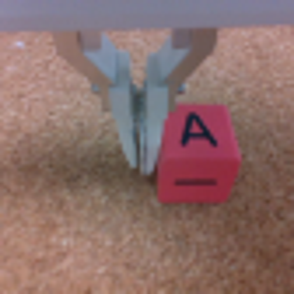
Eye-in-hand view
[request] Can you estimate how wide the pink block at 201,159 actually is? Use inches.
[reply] Maybe 1.3 inches.
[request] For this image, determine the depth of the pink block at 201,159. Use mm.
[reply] I'd say 156 millimetres.
